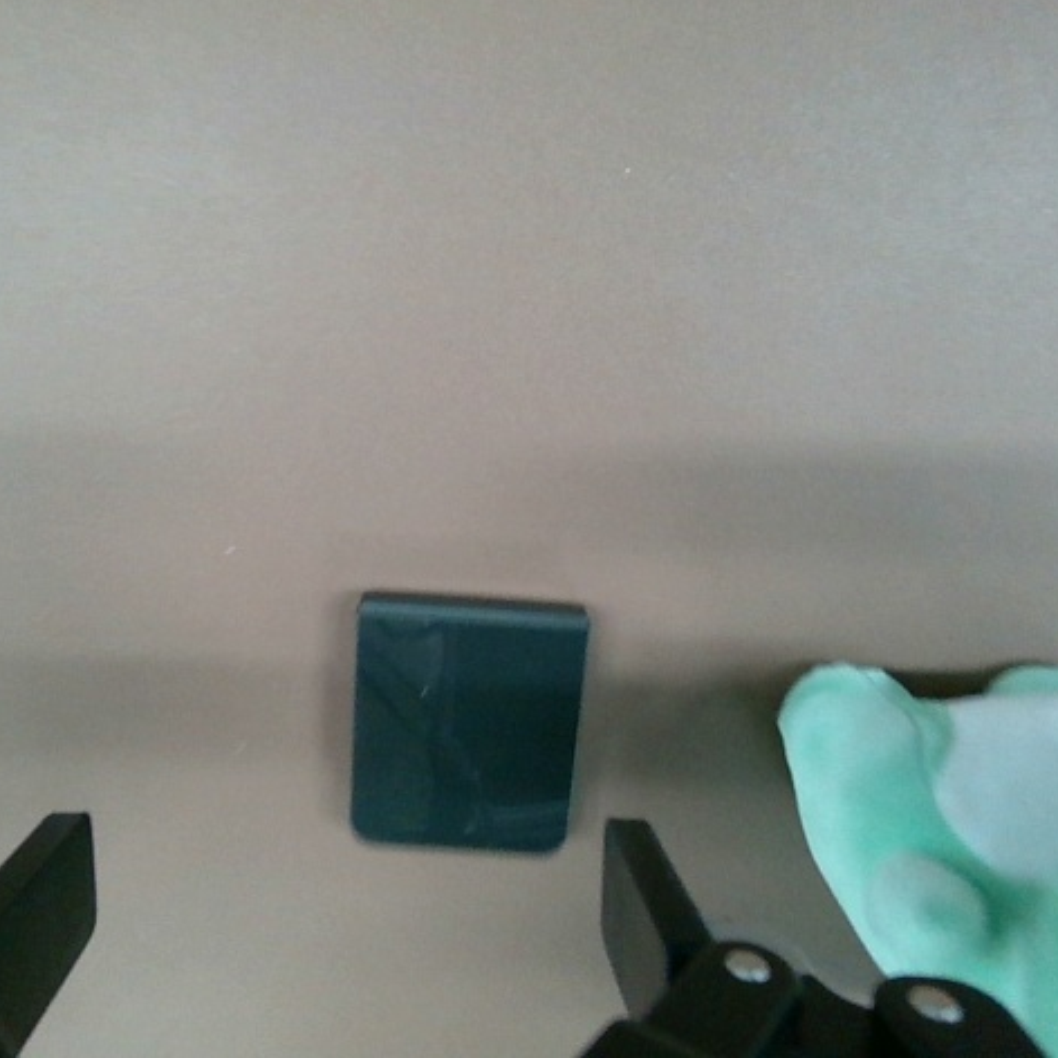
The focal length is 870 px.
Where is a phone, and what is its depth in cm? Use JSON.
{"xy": [469, 718], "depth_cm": 27.7}
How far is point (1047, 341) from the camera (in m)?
0.253
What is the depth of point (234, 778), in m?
0.297
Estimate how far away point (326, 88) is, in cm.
24.6
